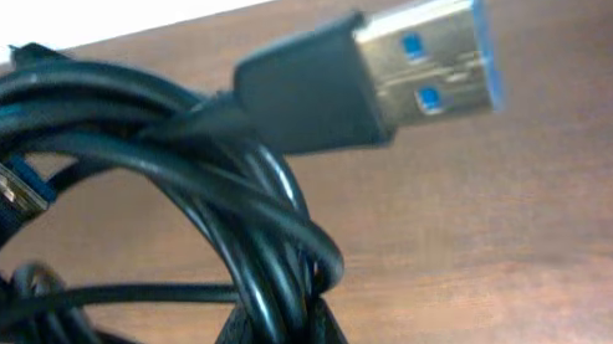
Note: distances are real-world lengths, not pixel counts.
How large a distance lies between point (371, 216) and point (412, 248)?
52mm

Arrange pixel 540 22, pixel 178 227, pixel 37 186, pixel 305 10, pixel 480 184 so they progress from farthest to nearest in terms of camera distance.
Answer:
pixel 305 10 > pixel 540 22 > pixel 178 227 > pixel 480 184 > pixel 37 186

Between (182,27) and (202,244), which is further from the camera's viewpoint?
(182,27)

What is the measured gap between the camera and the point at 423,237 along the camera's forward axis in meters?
0.406

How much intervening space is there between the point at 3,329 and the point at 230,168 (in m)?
0.083

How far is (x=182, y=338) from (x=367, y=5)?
46.7 cm

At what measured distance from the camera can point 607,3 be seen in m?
0.489

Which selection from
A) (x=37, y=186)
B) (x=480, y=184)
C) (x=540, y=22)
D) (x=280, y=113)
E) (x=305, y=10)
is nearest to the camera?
(x=280, y=113)

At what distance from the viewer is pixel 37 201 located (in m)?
0.100

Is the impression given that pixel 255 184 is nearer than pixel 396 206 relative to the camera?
Yes

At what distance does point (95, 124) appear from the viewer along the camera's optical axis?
0.078 metres

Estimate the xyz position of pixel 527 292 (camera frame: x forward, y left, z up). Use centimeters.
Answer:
(37.1, -20.0, -10.9)

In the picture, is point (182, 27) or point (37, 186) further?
point (182, 27)

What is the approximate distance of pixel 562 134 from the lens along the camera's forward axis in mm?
428

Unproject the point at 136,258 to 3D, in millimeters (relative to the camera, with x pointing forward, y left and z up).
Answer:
(444, 191, -97)

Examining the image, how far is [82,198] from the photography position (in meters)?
0.489

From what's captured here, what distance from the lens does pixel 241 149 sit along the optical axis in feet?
0.264

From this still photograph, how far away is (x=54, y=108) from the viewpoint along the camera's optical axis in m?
0.077

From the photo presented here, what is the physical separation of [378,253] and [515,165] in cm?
16.9

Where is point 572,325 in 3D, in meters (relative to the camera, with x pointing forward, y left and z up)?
(0.355, -0.230, -0.134)

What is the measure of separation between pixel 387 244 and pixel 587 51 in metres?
0.321

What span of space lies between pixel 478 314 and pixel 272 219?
1.152 ft

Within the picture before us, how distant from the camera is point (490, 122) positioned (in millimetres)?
447
